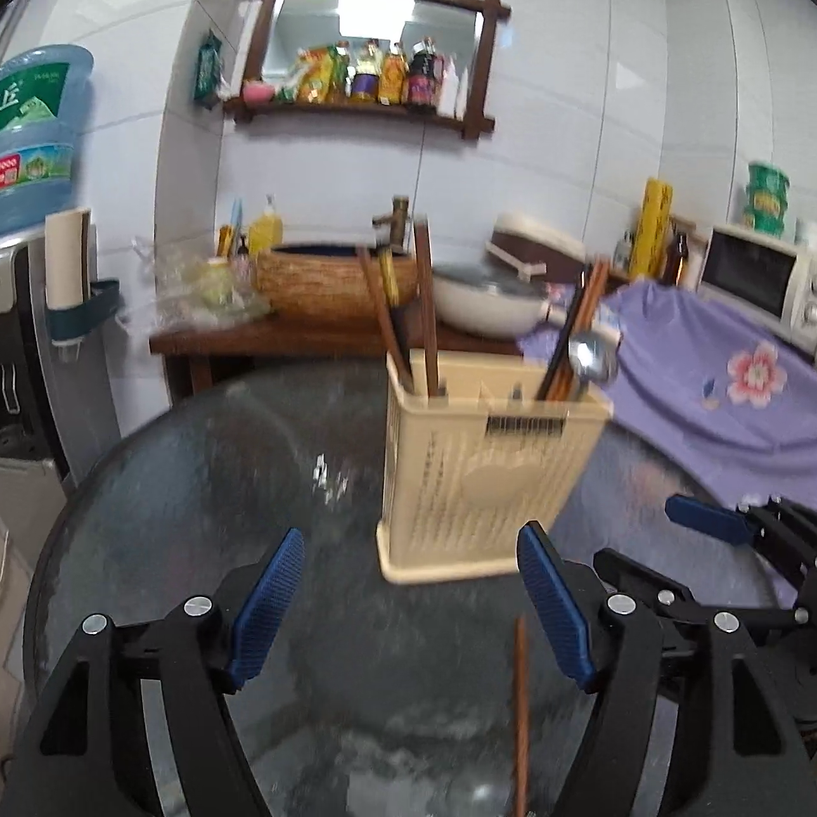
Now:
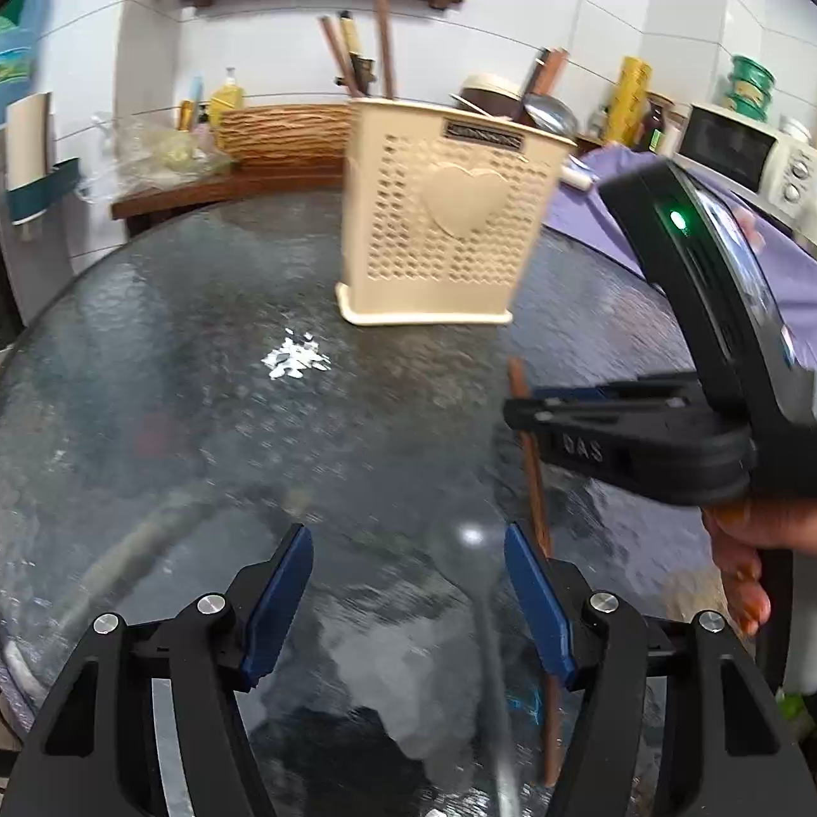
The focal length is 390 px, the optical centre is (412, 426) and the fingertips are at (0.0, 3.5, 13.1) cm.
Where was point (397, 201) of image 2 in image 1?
[437, 488]
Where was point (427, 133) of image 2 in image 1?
[468, 431]
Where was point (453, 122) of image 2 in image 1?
[493, 417]
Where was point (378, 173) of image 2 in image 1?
[421, 467]
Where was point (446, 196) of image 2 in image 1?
[483, 485]
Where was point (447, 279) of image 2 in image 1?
[480, 541]
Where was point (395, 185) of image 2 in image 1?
[435, 474]
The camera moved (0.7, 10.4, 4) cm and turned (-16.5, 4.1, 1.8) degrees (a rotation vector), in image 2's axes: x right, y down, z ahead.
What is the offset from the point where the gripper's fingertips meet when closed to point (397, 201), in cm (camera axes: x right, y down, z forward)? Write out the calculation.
Match in image 1: (437, 488)
Lens distortion: too large to triangulate
Depth ≈ 20.5 cm
Right of the camera ≈ -0.9 cm
Down from the camera ≈ -13.4 cm
Offset = (right, down, depth) - fingertips = (-0.9, -13.4, 20.5) - (0.0, 3.5, 13.1) = (-0.9, -16.9, 7.4) cm
Between the fingers? no
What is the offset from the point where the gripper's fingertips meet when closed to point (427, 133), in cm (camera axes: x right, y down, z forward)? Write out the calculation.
Match in image 1: (468, 431)
Lens distortion: too large to triangulate
Depth ≈ 17.3 cm
Right of the camera ≈ 0.9 cm
Down from the camera ≈ -16.4 cm
Offset = (right, down, depth) - fingertips = (0.9, -16.4, 17.3) - (0.0, 3.5, 13.1) = (0.9, -19.9, 4.2) cm
Between the fingers? no
